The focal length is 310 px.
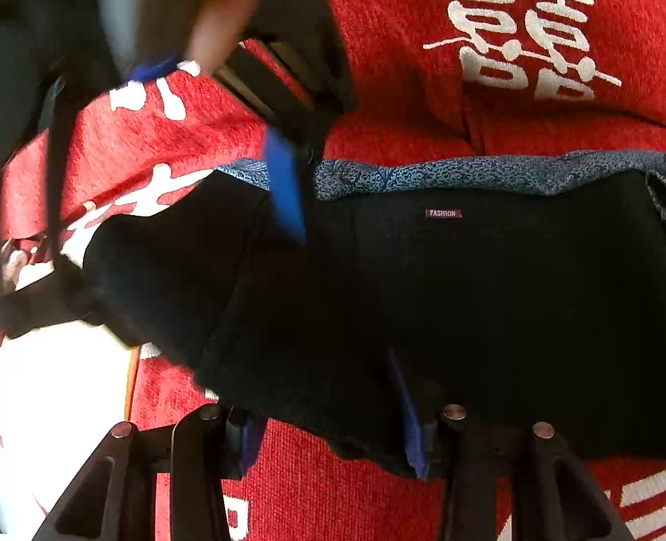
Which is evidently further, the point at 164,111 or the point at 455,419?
the point at 164,111

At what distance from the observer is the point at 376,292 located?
14.6cm

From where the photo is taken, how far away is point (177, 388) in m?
0.160

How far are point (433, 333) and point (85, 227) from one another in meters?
0.439

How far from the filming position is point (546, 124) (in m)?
0.208

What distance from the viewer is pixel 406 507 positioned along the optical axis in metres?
0.110

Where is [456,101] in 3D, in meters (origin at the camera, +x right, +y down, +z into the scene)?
(0.105, -0.143, 0.215)

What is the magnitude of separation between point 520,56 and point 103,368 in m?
0.402

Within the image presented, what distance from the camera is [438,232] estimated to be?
153 mm

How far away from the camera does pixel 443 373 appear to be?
12.5cm

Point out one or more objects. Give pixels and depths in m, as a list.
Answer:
- red chenille cover (379, 61): 0.194 m
- red cloth (379, 86): 0.215 m

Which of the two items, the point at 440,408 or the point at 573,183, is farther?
the point at 573,183

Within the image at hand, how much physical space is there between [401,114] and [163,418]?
293 mm

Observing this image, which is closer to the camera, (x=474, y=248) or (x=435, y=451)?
(x=435, y=451)

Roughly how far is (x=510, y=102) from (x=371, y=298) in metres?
0.218

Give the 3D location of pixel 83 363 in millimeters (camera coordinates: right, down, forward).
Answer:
(-203, 75, 178)

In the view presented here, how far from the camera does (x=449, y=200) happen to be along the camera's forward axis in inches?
6.30

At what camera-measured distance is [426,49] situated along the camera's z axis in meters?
0.181
